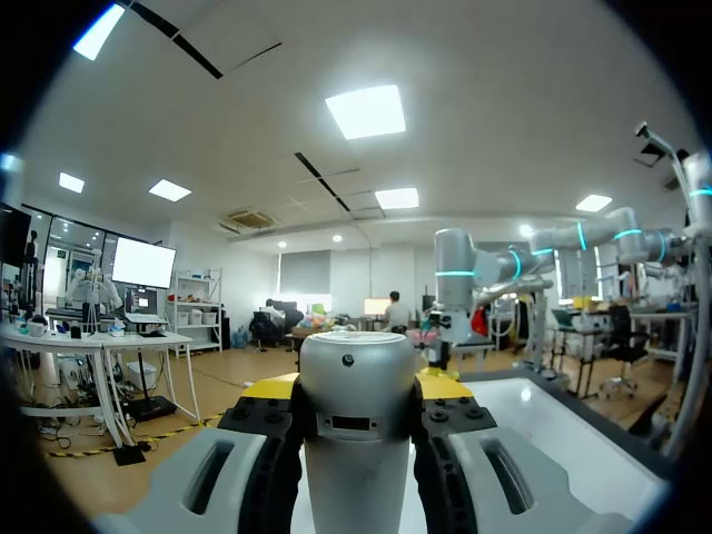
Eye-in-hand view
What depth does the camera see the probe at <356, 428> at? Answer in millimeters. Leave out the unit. 74
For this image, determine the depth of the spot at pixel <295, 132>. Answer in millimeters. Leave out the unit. 1938
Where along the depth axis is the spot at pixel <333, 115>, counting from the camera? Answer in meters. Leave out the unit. 1.635
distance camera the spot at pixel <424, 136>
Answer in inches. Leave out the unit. 79.7
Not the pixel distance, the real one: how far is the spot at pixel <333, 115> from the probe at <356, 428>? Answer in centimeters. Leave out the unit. 211.1
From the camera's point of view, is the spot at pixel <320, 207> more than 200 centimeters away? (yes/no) Yes.
